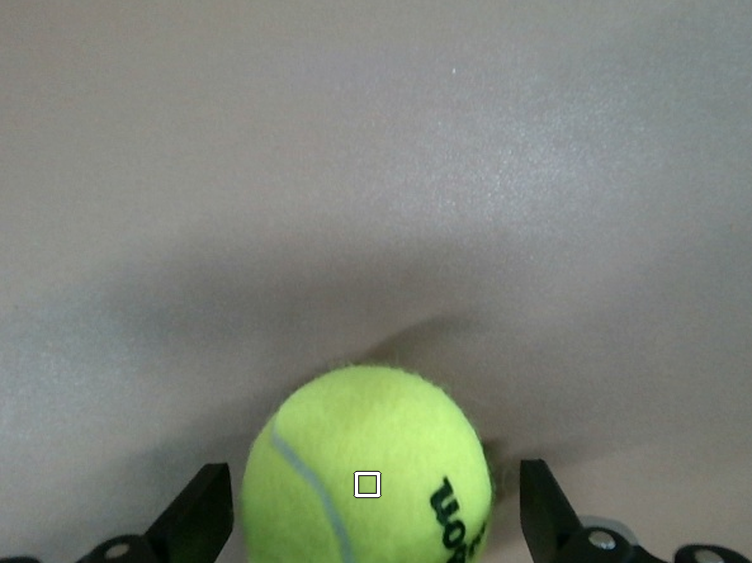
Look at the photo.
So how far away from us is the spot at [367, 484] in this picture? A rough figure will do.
~109 millimeters
